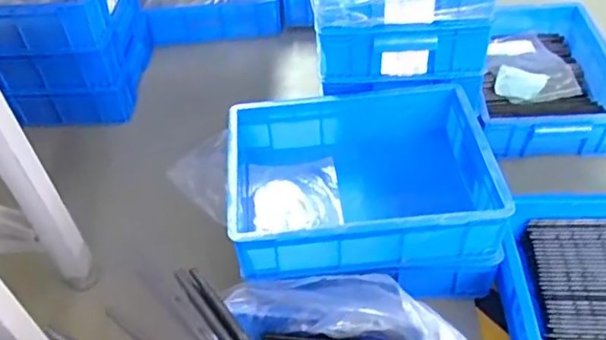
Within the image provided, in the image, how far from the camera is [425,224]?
32.97 inches

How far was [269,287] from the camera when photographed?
34.43 inches

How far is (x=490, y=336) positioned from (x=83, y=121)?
3.068 ft

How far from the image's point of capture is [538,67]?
54.97 inches

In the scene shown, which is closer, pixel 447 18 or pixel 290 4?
pixel 447 18

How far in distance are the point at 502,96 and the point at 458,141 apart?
345 millimetres

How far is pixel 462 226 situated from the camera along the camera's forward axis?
0.863 meters

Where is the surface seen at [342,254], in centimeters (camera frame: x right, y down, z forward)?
(5.9, 12.6, 87.9)

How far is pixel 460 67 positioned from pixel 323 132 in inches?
11.07

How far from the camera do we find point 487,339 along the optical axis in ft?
3.110

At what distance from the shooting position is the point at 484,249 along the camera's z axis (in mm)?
897

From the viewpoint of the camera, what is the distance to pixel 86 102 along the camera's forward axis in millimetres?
1281

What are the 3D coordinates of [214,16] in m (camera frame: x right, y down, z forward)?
(-0.234, -0.406, 1.556)

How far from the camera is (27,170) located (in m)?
0.848

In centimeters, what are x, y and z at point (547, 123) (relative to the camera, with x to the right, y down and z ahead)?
(49.9, -9.5, 120.1)

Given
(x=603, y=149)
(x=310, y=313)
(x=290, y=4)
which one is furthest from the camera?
(x=290, y=4)

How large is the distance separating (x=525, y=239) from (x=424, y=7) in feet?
1.413

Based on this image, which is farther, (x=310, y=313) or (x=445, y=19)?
(x=445, y=19)

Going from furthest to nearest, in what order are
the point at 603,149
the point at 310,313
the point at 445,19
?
the point at 603,149, the point at 445,19, the point at 310,313

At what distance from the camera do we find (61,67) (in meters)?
1.238

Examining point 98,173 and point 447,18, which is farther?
point 98,173

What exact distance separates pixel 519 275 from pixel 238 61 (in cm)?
95.7

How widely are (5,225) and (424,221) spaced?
0.643m
